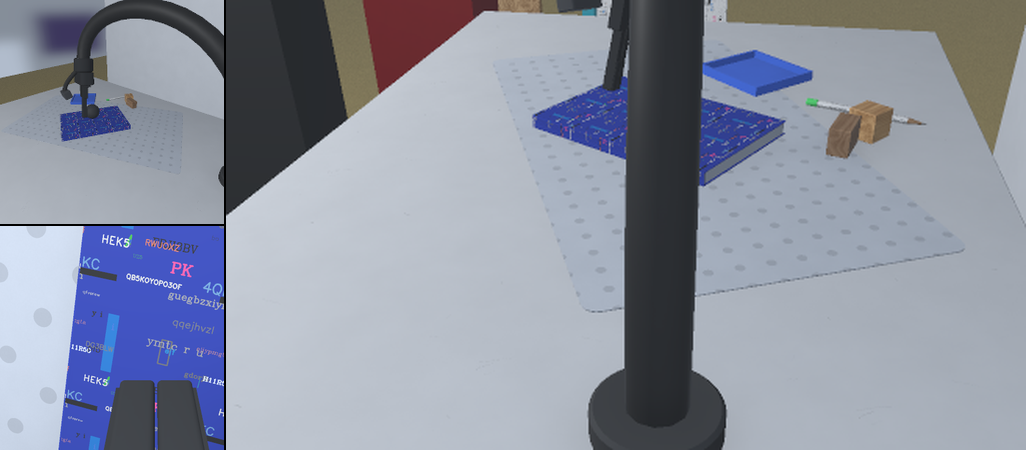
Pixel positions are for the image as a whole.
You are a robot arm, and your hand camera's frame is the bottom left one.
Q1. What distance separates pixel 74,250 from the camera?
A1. 14.1 cm.

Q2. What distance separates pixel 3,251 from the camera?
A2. 15.1 cm.

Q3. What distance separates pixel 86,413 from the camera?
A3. 14.4 cm.

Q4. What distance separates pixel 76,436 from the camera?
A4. 15.0 cm.

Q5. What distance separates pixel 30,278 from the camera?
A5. 15.1 cm.

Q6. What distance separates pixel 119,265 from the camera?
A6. 12.0 cm.

